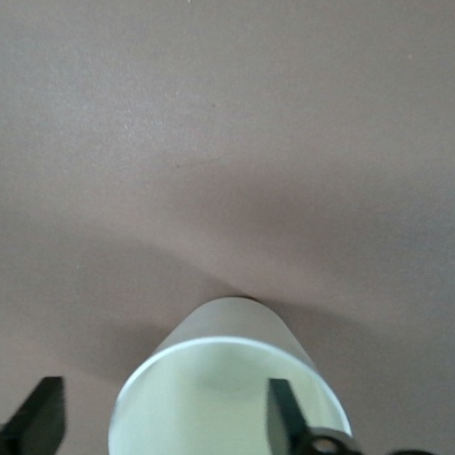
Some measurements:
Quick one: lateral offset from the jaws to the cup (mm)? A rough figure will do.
9 mm to the right

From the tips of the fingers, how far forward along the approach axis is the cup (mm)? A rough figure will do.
17 mm

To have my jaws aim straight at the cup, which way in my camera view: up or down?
down

